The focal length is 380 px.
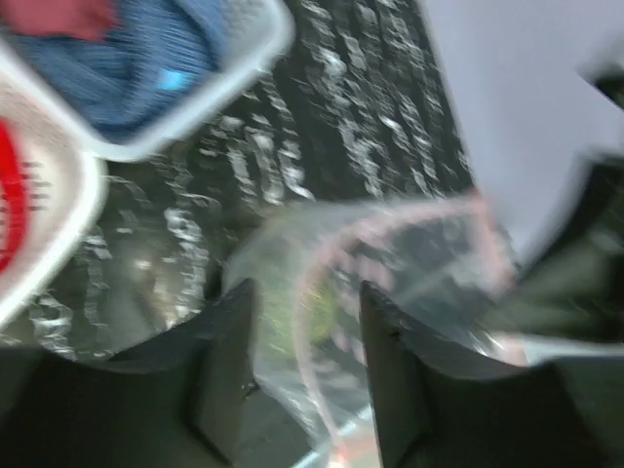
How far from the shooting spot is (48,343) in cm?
37.3

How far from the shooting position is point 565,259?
7.82 inches

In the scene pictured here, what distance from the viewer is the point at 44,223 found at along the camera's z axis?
368 millimetres

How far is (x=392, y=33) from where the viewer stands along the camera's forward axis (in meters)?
0.67

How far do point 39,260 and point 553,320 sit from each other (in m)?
0.37

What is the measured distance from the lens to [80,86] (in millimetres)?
357

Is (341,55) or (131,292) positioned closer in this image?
(131,292)

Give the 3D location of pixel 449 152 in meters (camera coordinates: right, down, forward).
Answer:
(0.263, -0.164, 0.729)

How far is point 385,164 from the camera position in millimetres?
635

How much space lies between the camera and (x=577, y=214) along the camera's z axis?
20.4 cm

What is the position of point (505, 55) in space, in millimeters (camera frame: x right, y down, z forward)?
(343, -326, 671)

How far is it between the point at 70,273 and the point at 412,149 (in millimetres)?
549

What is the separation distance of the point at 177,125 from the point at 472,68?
607mm

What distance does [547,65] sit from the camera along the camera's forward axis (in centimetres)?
63.0

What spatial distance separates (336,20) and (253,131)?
25.3 cm

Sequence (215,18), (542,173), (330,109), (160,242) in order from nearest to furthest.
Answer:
1. (215,18)
2. (160,242)
3. (330,109)
4. (542,173)

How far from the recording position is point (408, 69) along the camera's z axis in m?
0.69

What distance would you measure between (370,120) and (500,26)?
0.979 feet

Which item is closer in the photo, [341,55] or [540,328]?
[540,328]

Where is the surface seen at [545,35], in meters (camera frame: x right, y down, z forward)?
(0.381, -0.332, 0.618)

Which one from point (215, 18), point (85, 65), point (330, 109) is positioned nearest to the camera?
point (85, 65)

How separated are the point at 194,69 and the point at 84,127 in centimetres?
13.1

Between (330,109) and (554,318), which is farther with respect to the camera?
(330,109)
